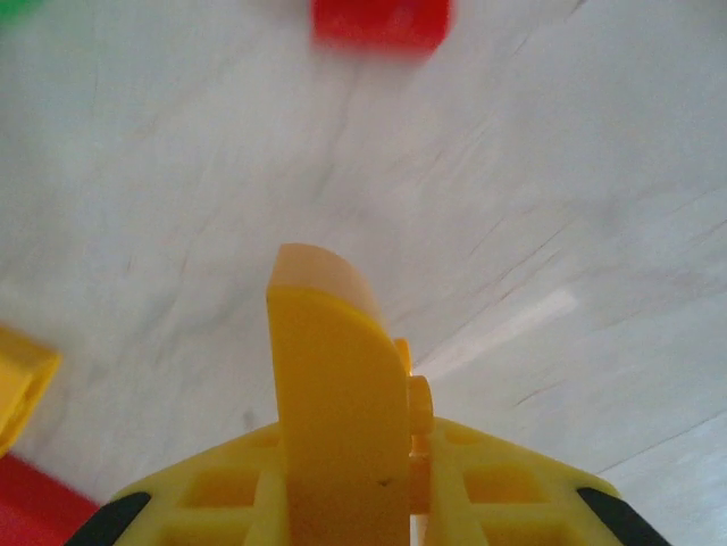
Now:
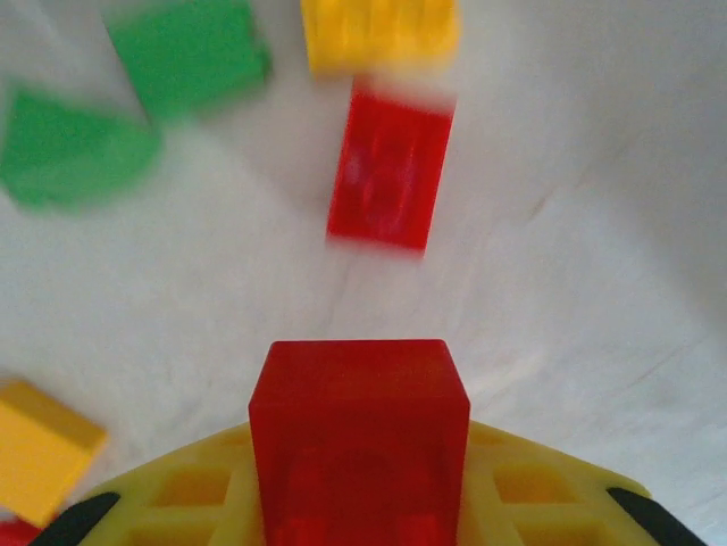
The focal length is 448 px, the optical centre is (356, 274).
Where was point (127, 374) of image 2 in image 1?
[73, 270]
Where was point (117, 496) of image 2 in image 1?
on the gripper
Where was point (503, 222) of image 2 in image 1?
[548, 10]
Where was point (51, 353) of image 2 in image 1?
out of view
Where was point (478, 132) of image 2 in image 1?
out of view
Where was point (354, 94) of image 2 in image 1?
out of view
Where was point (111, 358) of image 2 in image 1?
[48, 250]
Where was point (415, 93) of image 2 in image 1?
out of view
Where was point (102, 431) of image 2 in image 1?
[51, 349]
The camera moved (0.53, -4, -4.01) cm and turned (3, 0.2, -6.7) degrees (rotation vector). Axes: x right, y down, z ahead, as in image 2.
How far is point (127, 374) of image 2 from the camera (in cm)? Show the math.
Match in image 1: (73, 270)
Lens distortion: small
Without the rotation = (73, 270) rotated by (-3, -0.2, 6.7) degrees = (72, 260)
Shift in y = 260 − 374 = -114 px
Pixels from centre = 260 − 274 = -14 px
Depth = (focal length × move down − pixels from centre × move ahead) ÷ shift = (448 × (-4) − (-14) × (-4.01)) ÷ (-114) = (-1792 − 56.14) ÷ (-114) = -1848.14 ÷ (-114) = 16.2 cm
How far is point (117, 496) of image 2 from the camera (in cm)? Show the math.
Match in image 1: it moves with the camera, so can't triangulate
Depth by eye ≈ 6.1 cm
